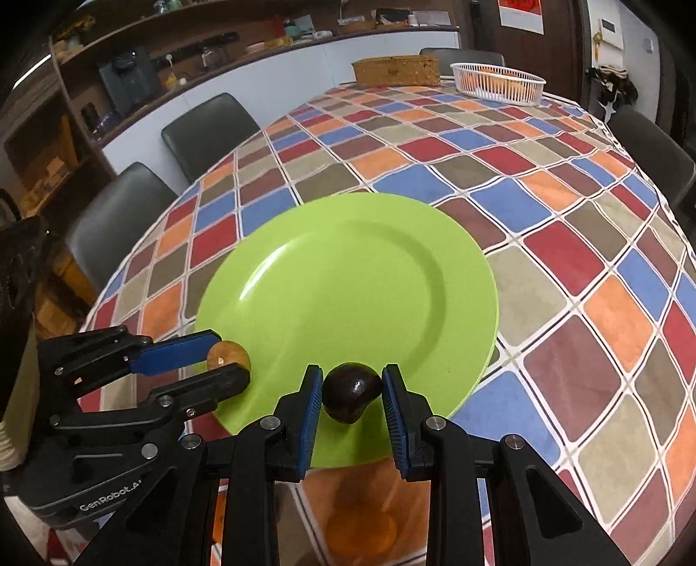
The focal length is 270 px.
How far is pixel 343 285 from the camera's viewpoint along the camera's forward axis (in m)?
0.198

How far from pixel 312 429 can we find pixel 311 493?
2.94 inches

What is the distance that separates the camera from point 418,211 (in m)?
0.207

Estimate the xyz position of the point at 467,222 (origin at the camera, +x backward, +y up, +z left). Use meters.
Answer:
(-0.217, 0.069, -0.103)

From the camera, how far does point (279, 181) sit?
333mm

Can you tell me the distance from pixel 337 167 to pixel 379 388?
29.5cm

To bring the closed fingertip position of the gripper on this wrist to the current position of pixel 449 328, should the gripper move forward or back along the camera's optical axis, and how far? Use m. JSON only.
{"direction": "forward", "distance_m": 0.022}

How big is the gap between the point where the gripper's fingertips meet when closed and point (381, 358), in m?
0.035

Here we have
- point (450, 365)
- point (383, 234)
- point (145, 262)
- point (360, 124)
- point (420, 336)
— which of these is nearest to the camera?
point (450, 365)

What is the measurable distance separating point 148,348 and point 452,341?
0.573 ft

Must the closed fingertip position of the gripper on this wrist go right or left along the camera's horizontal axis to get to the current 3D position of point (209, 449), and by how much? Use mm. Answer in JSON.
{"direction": "left", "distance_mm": 44}

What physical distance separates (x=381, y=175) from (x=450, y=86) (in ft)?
1.929

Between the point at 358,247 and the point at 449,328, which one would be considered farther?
the point at 358,247

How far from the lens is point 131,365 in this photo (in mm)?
110

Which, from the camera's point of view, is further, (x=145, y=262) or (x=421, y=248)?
(x=145, y=262)

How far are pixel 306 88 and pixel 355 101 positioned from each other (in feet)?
3.493

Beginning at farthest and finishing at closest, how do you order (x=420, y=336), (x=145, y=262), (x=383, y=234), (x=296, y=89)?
(x=296, y=89) > (x=145, y=262) > (x=383, y=234) > (x=420, y=336)

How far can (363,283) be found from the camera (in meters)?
0.195

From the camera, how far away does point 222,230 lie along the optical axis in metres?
0.296

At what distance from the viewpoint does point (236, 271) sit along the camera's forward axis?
0.217 metres

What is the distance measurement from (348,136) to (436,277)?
1.092 feet

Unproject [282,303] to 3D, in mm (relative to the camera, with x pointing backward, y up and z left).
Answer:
(-201, -3, 53)

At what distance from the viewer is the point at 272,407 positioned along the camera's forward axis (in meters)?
0.147

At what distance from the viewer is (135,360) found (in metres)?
0.111

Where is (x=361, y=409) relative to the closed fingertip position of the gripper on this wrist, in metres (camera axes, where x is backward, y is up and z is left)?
(0.018, -0.012, -0.003)

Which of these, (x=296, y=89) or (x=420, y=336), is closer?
(x=420, y=336)

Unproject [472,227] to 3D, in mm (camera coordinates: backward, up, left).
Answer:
(-212, 64, -105)
